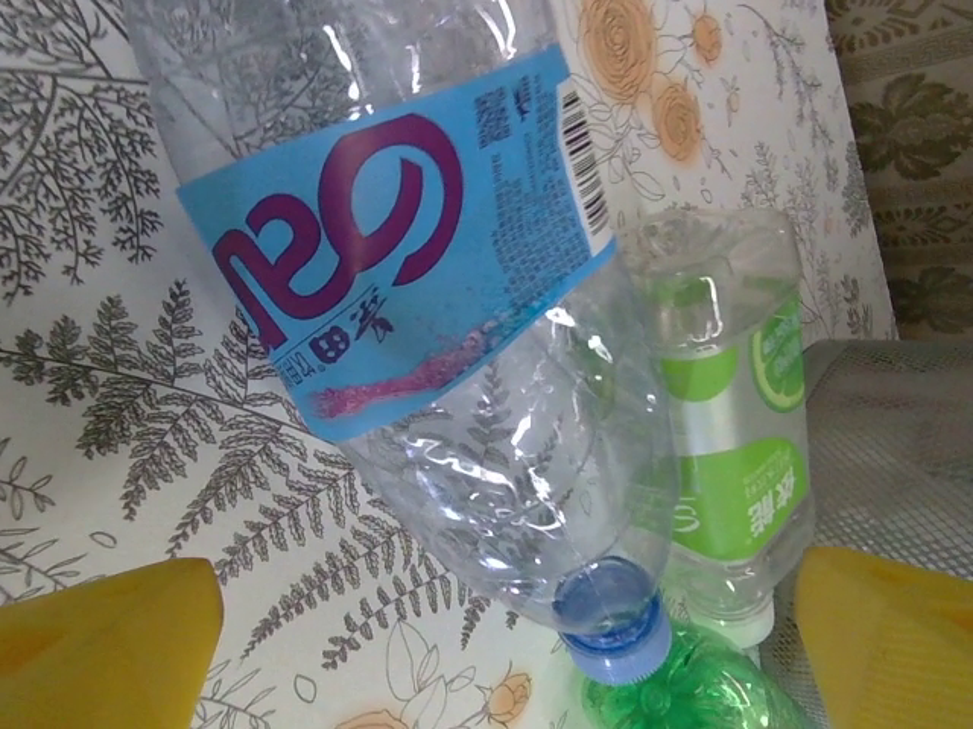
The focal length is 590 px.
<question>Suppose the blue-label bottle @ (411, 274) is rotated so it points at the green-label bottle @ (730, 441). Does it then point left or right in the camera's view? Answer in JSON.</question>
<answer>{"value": "right"}</answer>
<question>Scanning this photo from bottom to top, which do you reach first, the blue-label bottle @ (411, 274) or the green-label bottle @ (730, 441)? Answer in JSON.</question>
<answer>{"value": "the green-label bottle"}</answer>
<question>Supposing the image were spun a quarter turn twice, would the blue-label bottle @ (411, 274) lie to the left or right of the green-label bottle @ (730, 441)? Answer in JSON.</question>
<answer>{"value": "right"}</answer>
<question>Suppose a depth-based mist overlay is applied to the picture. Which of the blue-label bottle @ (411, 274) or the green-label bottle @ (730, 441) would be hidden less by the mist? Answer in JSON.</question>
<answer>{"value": "the blue-label bottle"}</answer>
